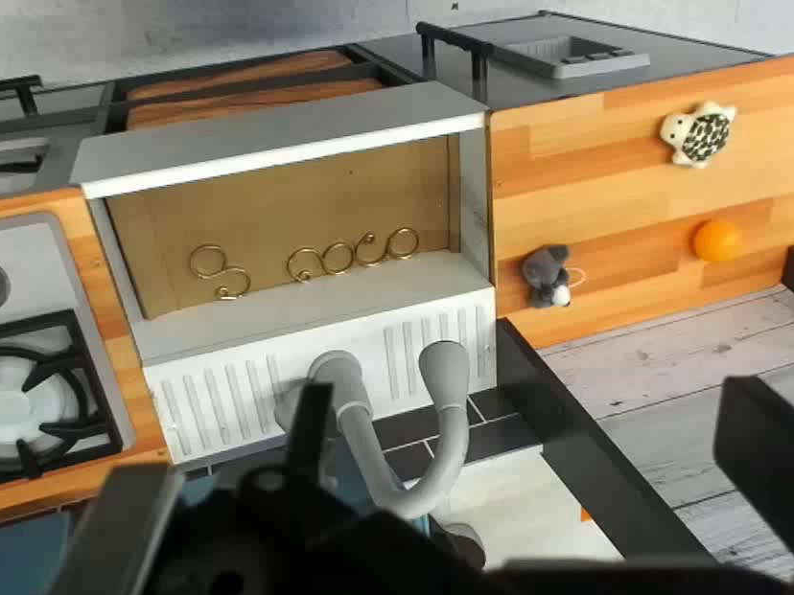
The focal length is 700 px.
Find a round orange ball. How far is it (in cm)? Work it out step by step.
Location: (717, 240)
Endpoints: (691, 243), (741, 237)
Size in the image = sqrt((741 - 691)**2 + (243 - 237)**2) = 50 px
Actual size ~ 4.9 cm
Depth = focal length * actual size / size in the image = 700 * 4.9 / 50 = 68.6 cm
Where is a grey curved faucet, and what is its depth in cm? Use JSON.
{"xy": [454, 432], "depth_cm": 48.3}
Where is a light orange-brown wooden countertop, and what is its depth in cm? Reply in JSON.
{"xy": [595, 187], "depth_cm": 64.1}
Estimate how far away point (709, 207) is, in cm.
69.8
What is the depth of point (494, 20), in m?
1.106
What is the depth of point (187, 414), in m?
0.620
